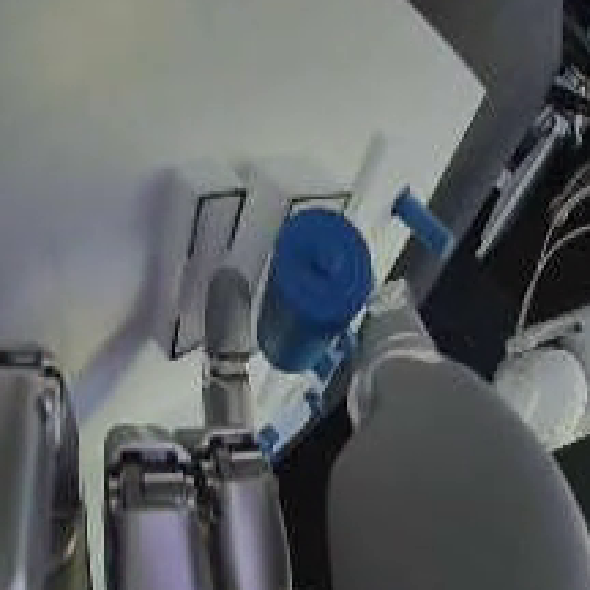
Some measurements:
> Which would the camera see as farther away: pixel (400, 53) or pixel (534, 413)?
Pixel (534, 413) is the farther one.
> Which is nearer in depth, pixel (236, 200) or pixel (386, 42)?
Should be pixel (236, 200).
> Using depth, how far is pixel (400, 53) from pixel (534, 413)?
Straight line: 28cm.
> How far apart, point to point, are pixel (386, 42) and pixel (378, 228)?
It comes to 11cm.
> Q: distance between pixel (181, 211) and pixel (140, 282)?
It's about 3cm.
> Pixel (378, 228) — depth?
Maybe 24cm.
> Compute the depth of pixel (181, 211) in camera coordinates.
Looks like 10cm.
